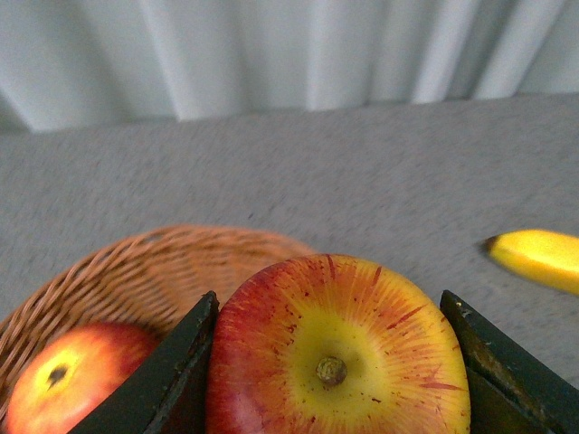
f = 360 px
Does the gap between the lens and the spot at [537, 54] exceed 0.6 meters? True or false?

false

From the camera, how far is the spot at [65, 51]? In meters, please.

around 0.336 meters

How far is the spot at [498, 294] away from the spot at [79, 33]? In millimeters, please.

around 425 millimeters

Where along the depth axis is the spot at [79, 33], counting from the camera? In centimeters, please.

around 33.4 centimeters

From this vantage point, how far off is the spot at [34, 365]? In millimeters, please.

around 168 millimeters

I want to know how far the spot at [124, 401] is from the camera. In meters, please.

around 0.061 meters

